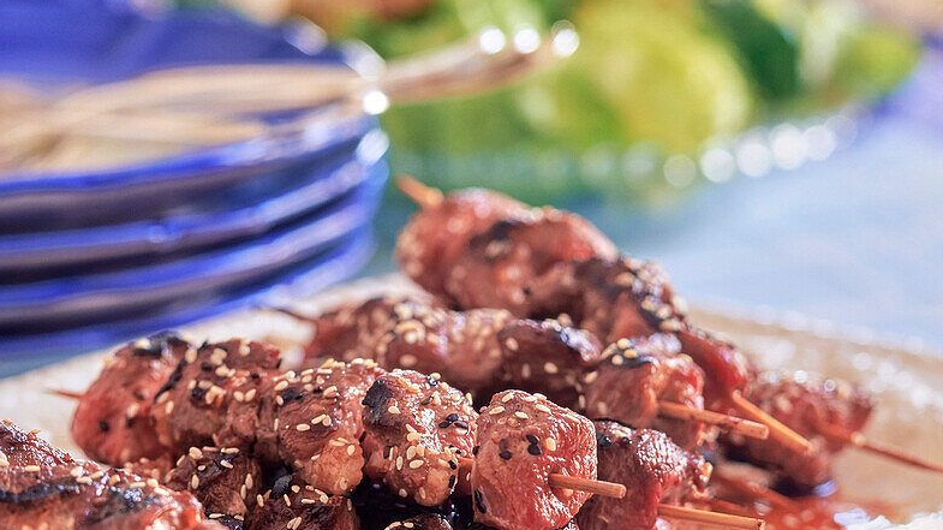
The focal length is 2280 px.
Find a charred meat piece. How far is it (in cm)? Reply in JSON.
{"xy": [415, 339], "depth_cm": 61.4}
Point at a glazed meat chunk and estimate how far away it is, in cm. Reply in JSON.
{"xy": [638, 511], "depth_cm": 56.0}
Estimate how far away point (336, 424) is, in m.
0.559
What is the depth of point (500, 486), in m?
0.539
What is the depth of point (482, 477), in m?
0.544
